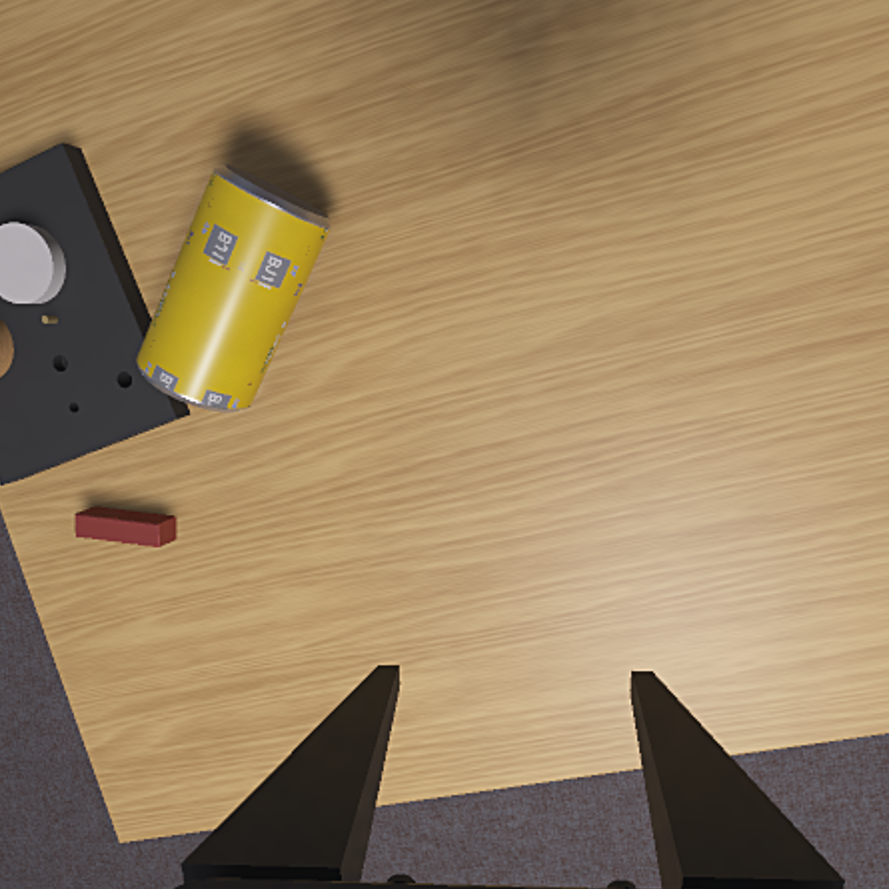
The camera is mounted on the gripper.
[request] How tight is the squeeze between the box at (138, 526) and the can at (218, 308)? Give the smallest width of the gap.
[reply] approx. 95 millimeters
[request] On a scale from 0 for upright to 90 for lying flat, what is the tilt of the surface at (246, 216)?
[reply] approx. 79 degrees
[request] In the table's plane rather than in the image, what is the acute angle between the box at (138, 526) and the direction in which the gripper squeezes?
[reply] approx. 3 degrees
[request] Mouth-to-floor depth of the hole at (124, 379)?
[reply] approx. 11 millimeters
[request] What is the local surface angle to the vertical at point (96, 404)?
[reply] approx. 90 degrees
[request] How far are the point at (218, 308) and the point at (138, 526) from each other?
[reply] approx. 167 millimeters
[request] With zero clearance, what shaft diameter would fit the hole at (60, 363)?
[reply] approx. 10 millimeters
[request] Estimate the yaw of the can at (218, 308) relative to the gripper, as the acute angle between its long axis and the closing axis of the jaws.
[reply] approx. 63 degrees
